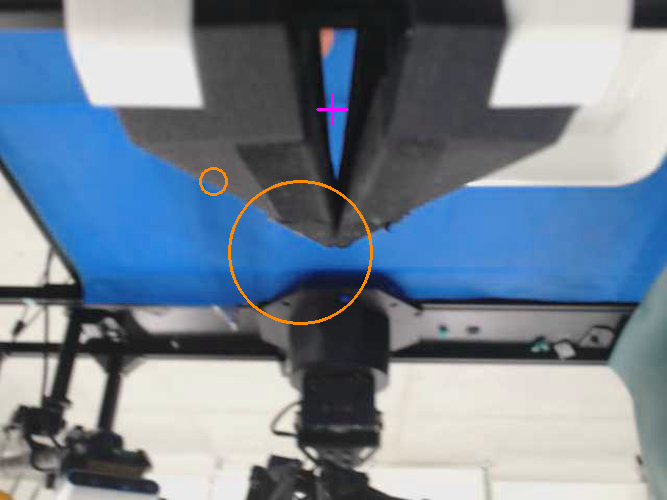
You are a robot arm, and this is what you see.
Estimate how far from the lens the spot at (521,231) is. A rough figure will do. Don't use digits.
Sixty-six centimetres.
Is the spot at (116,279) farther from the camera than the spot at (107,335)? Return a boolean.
False
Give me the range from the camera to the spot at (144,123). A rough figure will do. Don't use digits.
Six centimetres.
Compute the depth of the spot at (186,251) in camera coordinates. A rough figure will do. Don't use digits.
Seventy-one centimetres.
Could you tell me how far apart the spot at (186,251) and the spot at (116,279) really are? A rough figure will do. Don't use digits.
Eleven centimetres.
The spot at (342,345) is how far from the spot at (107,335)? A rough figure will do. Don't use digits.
Thirty-six centimetres.
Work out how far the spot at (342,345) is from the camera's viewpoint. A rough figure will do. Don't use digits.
Seventy-one centimetres.
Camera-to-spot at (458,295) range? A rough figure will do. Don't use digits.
Seventy-seven centimetres.
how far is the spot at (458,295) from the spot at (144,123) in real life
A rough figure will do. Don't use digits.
Seventy-three centimetres.
